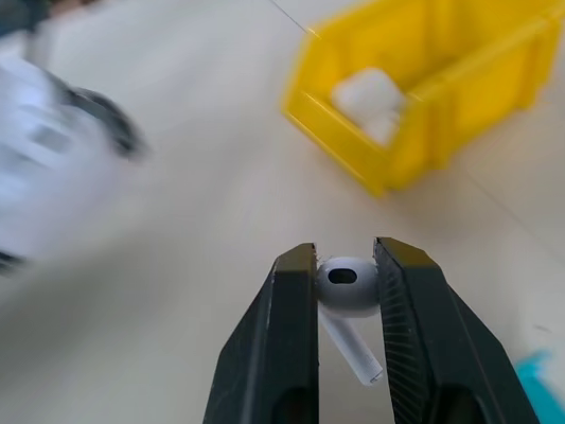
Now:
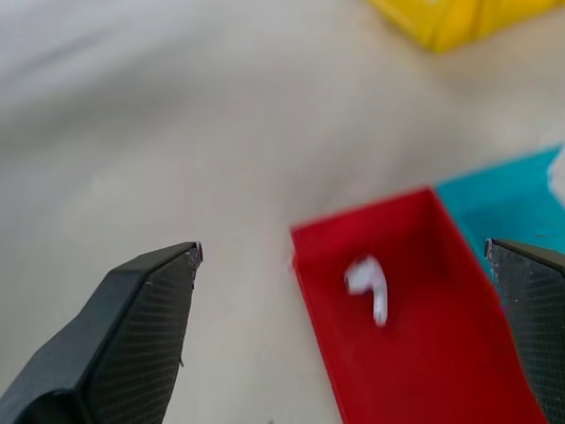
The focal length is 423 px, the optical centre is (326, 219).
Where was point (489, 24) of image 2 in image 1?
[446, 150]
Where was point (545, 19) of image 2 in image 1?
[505, 129]
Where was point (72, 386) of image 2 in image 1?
on the gripper
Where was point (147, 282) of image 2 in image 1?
on the gripper
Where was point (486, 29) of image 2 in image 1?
[444, 154]
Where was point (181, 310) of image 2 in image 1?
on the gripper
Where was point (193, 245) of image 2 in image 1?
on the gripper
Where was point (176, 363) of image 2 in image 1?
on the gripper
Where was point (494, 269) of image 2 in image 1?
on the gripper
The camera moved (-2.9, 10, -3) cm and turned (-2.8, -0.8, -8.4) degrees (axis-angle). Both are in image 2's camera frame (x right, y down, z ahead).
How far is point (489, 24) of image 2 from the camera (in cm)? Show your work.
Same point in image 1: (446, 150)
Lens distortion: small
Corrected for the turn = (446, 150) rotated by (2.8, 0.8, 8.4) degrees = (464, 147)
Disparity in y = 147 - 24 = 123 px
Pixels from centre = 147 - 219 = -72 px
Depth = (focal length * move down - pixels from centre * move ahead) / disparity = (423 * 10 - (-72) * (-3)) / 123 = (4230 - 216) / 123 = 4014 / 123 = 32.6 cm
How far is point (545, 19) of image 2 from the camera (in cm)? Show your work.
Same point in image 1: (505, 129)
Lens distortion: small
Corrected for the turn = (505, 129) rotated by (2.8, 0.8, 8.4) degrees = (527, 135)
Disparity in y = 135 - 19 = 116 px
Pixels from centre = 135 - 219 = -84 px
Depth = (focal length * move down - pixels from centre * move ahead) / disparity = (423 * 10 - (-84) * (-3)) / 116 = (4230 - 252) / 116 = 3978 / 116 = 34.3 cm
